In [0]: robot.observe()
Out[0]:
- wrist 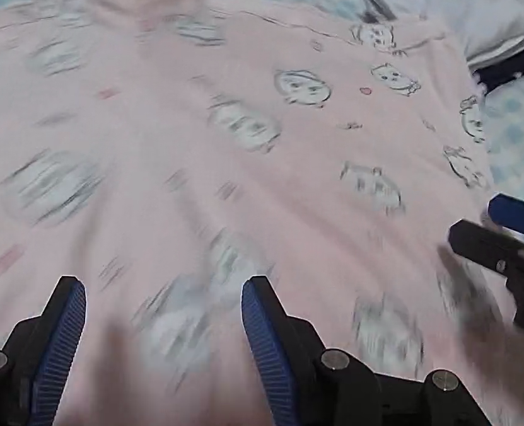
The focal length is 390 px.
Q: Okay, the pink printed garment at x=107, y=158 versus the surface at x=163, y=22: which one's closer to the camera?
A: The pink printed garment at x=107, y=158.
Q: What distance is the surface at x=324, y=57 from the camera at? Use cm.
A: 29 cm.
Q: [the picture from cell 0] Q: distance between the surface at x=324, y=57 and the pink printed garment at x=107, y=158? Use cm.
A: 20 cm.
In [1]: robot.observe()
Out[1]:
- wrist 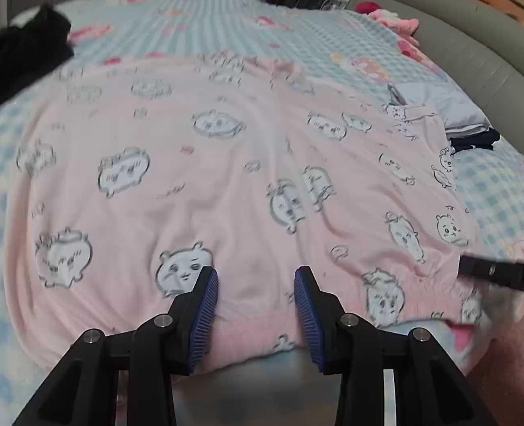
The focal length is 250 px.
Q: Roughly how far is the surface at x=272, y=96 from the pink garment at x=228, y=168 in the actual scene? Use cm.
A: 14 cm.
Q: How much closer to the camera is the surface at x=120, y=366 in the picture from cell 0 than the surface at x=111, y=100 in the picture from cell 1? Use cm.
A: 5 cm.
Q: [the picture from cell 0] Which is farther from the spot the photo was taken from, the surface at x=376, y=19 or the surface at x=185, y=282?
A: The surface at x=376, y=19.
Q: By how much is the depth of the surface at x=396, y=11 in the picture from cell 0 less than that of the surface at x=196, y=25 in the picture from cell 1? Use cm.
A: 12 cm.
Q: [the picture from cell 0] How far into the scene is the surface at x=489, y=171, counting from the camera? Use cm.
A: 28 cm.
